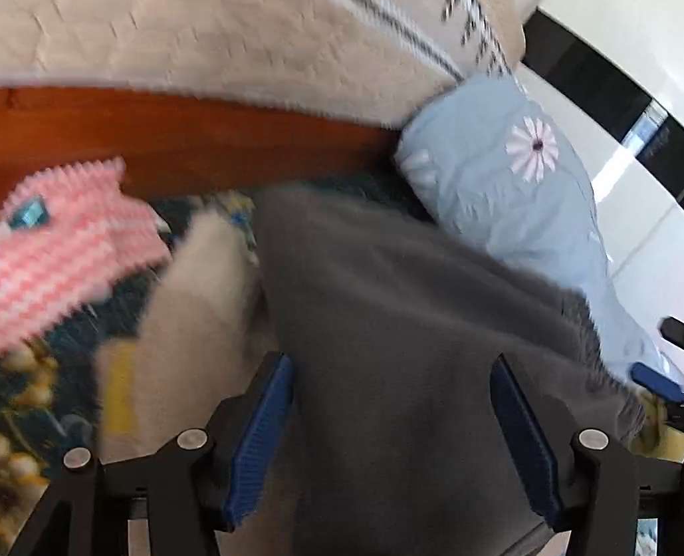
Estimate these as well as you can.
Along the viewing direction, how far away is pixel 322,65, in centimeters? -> 45.7 centimeters
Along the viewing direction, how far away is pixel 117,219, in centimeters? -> 33.8 centimeters
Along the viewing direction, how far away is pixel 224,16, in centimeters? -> 29.5 centimeters
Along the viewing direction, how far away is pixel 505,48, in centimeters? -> 103.2 centimeters
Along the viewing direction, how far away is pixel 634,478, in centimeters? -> 5.8 centimeters
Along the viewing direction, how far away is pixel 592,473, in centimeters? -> 6.4 centimeters
